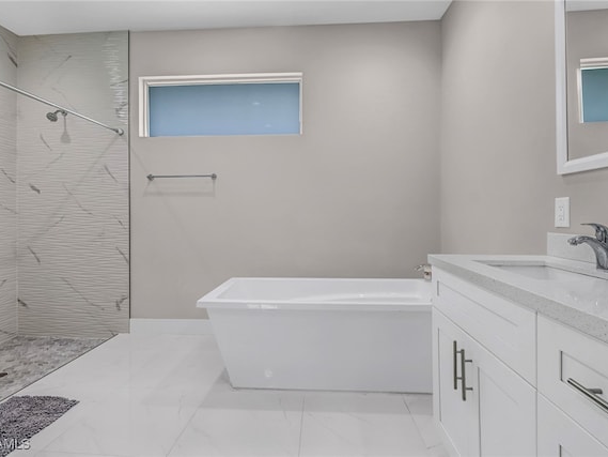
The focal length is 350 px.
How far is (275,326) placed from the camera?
208cm

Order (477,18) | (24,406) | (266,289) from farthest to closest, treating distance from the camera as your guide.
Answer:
1. (266,289)
2. (477,18)
3. (24,406)

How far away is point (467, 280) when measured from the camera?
121 centimetres

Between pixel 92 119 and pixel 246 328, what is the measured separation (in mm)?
2513

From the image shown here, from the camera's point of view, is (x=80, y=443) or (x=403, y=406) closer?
(x=80, y=443)

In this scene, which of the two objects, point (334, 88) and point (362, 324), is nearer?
point (362, 324)

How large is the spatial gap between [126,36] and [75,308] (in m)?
2.55

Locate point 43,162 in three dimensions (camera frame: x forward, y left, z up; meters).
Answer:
(3.14, 2.40, 0.61)

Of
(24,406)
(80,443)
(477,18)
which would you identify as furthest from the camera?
(477,18)

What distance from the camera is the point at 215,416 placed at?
6.25 feet

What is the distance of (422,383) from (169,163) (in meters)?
2.72

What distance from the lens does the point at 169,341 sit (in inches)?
118

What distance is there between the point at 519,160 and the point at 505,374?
1.33m

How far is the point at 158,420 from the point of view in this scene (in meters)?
1.87

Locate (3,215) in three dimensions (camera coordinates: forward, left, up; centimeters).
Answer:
(299, 263, 11)

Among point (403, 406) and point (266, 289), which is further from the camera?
point (266, 289)

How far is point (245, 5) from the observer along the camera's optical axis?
283cm

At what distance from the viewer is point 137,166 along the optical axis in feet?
10.5

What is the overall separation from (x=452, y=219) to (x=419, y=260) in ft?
1.61

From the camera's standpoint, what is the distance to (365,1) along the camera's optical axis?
110 inches

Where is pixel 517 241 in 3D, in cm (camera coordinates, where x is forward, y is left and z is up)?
(190, -116, -7)

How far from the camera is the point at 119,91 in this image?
3.18m

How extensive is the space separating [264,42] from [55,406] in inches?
124
